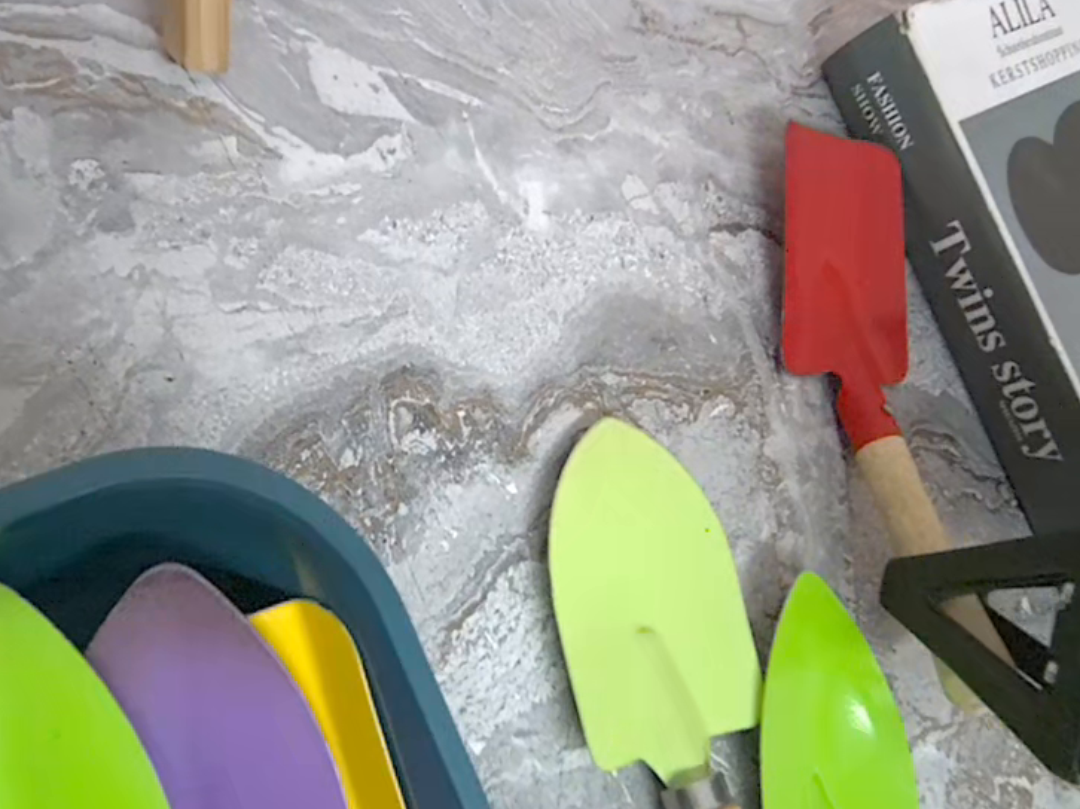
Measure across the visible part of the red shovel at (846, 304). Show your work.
True span ≈ 13.1 cm
Opposite edges: (824, 133), (871, 496)
Apparent span = √((871 - 824)² + (496 - 133)²) = 366 px
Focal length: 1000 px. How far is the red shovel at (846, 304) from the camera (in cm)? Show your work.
Depth = focal length · true span / apparent span = 1000 · 13.1 / 366 = 35.8 cm
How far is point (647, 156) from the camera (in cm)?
36.1
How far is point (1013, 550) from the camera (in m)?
0.298
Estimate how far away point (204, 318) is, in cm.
26.5
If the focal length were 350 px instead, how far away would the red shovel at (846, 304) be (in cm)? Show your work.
Depth = focal length · true span / apparent span = 350 · 13.1 / 366 = 12.5 cm
